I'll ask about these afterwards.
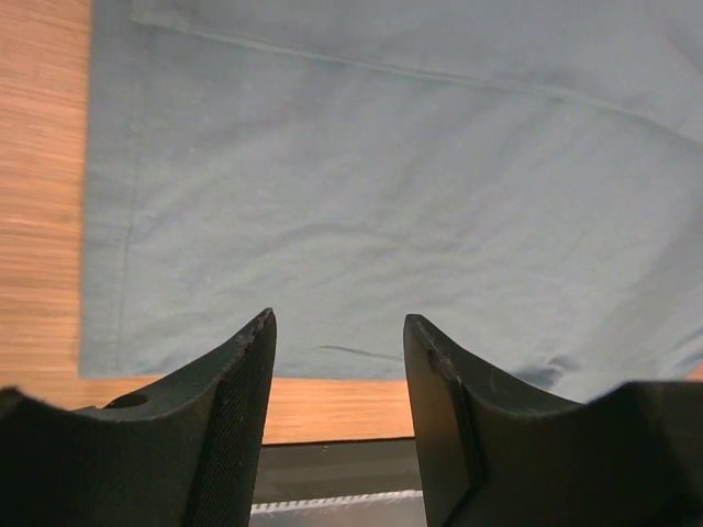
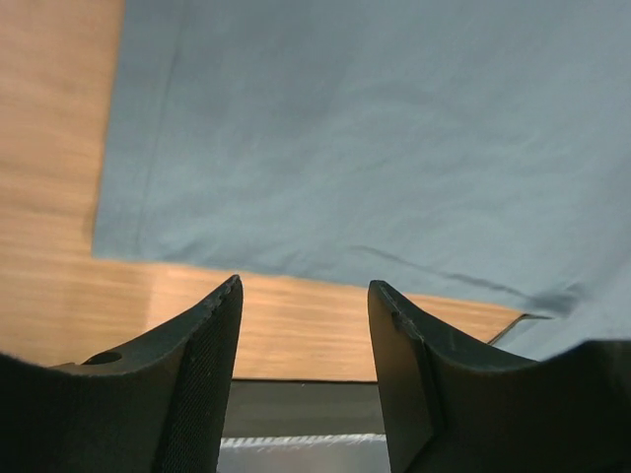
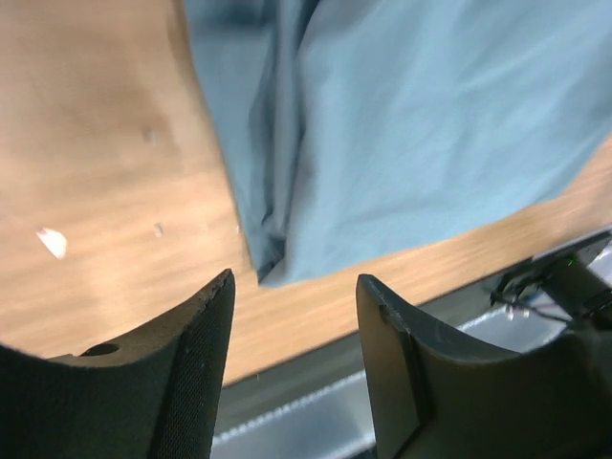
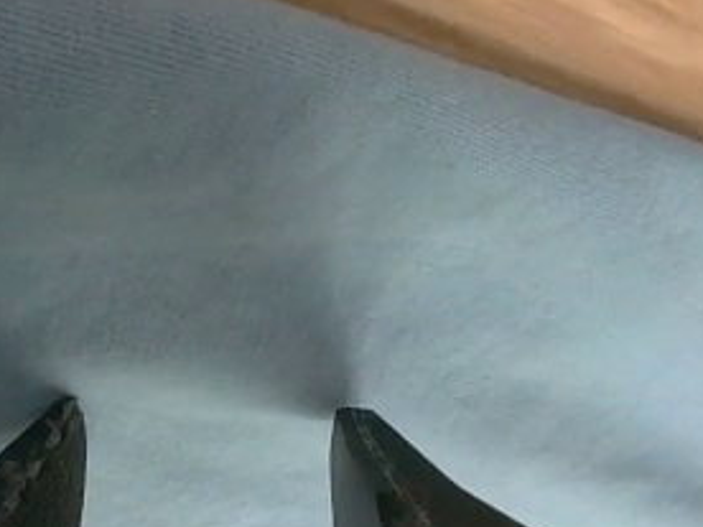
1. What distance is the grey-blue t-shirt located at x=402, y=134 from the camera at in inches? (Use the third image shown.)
8.0 inches.
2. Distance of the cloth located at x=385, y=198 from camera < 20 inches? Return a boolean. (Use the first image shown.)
True
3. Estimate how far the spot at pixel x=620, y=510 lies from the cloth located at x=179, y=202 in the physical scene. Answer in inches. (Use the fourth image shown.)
6.1 inches.
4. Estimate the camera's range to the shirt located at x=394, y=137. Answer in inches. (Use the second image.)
8.5 inches.
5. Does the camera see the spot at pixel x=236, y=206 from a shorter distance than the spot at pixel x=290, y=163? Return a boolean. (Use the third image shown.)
False
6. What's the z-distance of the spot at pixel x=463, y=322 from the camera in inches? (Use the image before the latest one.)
20.2 inches.
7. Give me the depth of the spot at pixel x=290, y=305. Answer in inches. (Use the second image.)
11.5 inches.
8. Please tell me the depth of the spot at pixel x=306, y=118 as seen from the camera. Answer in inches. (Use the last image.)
4.8 inches.
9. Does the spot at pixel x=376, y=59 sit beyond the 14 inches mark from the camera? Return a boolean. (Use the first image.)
False
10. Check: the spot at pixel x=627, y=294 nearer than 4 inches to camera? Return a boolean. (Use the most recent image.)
False
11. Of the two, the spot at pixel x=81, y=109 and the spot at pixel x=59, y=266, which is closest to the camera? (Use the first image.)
The spot at pixel x=81, y=109.
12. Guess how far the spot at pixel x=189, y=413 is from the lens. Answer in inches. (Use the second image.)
3.4 inches.
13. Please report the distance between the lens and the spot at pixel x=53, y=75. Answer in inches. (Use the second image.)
6.3 inches.
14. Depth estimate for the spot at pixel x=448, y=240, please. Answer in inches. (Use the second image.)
11.2 inches.
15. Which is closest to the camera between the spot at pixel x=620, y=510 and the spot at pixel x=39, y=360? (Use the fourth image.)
The spot at pixel x=39, y=360.
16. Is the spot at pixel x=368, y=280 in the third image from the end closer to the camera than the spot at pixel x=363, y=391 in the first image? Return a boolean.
True
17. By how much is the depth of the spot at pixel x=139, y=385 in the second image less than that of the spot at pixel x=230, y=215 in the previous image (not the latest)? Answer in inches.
6.0 inches.
